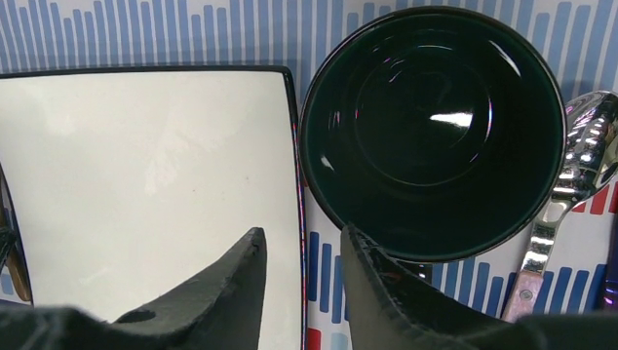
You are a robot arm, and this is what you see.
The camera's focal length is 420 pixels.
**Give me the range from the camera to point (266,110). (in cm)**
22.3 centimetres, roughly.

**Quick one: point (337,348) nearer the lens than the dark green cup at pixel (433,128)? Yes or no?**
no

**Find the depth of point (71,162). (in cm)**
It's 27.3 centimetres away.

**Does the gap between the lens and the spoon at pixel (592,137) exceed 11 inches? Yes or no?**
no

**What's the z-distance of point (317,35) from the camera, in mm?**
Around 226 millimetres.

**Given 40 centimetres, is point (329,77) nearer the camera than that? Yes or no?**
yes

